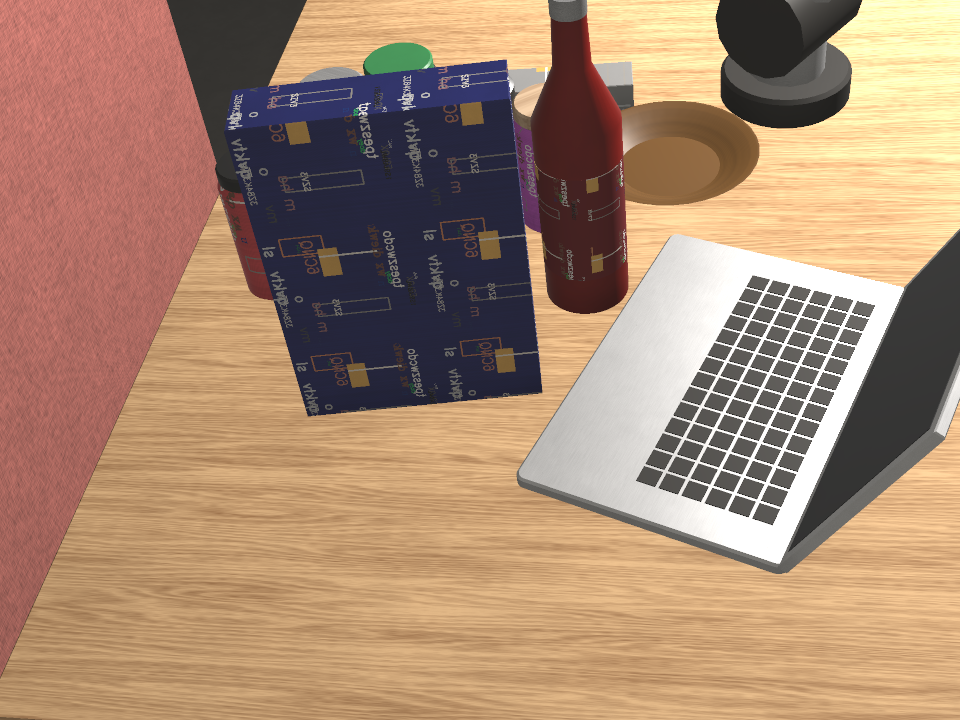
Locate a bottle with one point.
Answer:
[579, 172]

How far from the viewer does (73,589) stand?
3.345 ft

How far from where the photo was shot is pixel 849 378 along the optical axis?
1073mm

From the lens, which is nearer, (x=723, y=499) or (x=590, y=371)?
(x=723, y=499)

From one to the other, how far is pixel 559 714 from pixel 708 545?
6.88 inches

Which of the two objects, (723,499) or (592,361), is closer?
(723,499)

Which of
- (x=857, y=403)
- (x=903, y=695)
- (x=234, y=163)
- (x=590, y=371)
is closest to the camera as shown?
(x=903, y=695)

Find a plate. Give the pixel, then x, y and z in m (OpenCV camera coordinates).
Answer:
(684,152), at (0.210, -0.213, 1.334)

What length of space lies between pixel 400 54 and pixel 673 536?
616mm

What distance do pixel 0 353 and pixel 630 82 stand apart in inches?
28.24

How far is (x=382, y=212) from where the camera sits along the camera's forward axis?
975 mm

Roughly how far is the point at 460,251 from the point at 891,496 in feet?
1.249

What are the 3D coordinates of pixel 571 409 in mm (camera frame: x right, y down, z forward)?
(76, 41, 1082)

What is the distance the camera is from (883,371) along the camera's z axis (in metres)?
1.014

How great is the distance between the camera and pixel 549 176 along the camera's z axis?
1087 mm

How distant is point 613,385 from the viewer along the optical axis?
43.18 inches

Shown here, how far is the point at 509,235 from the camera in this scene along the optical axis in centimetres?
99.4

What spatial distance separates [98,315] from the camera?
61.67 inches

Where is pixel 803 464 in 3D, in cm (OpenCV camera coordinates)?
(25.2, 8.1, 101.3)
